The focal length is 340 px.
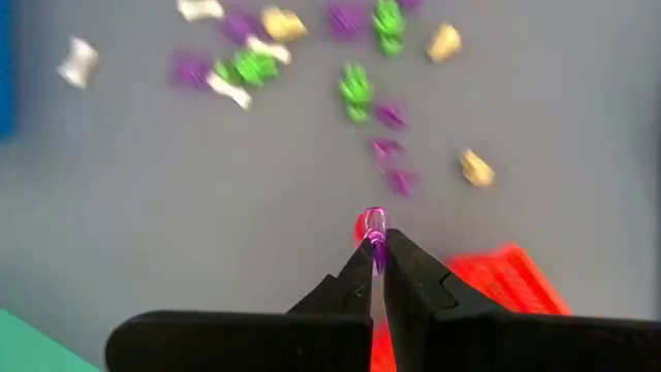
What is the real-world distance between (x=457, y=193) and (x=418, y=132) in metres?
0.051

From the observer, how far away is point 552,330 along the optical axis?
3.4 centimetres

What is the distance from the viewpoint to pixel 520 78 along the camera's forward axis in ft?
0.818

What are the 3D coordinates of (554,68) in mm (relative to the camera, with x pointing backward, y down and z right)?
(-255, -93, 170)

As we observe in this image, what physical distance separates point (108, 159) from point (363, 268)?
19.3 centimetres

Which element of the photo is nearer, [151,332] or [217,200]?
[151,332]

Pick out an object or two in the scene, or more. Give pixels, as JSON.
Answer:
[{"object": "small purple trinket", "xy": [374, 240]}]

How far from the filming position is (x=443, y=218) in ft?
0.776

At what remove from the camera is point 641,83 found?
270 millimetres

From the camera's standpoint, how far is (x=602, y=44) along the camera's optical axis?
26.4 cm

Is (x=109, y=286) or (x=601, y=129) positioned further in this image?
(x=601, y=129)

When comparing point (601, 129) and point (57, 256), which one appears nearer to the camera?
point (57, 256)

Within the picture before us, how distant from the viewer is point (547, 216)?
0.826 feet

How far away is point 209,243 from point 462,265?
167mm

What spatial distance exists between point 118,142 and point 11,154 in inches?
2.25

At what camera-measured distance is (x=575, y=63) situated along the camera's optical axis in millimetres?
259

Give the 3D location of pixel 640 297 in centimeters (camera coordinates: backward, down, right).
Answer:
(-26.6, 8.6, 24.7)

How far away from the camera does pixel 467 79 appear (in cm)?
24.2
